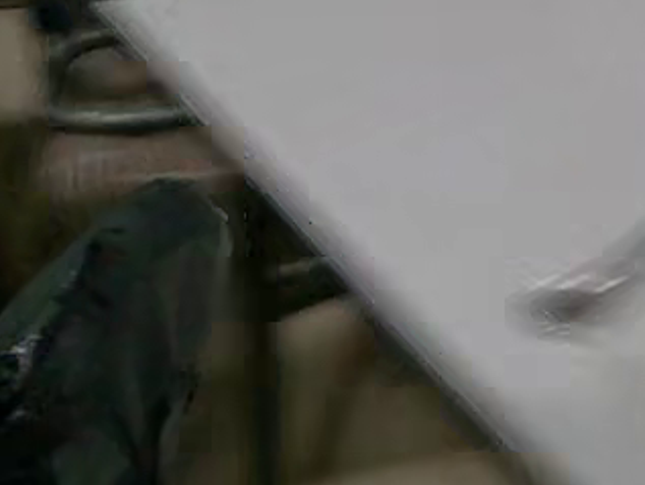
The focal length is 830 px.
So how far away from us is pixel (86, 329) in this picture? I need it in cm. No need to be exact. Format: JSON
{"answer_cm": 7}

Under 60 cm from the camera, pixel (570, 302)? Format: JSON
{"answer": true}

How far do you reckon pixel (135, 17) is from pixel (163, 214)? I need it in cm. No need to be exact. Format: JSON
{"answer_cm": 47}

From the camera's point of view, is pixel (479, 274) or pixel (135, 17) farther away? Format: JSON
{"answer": "pixel (135, 17)"}

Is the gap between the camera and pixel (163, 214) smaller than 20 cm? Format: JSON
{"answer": true}

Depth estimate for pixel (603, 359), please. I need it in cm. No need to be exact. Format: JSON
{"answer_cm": 27}

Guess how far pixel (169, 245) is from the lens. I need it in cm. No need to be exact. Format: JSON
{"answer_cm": 9}

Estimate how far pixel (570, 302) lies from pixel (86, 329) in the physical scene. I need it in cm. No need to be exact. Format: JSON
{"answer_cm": 24}

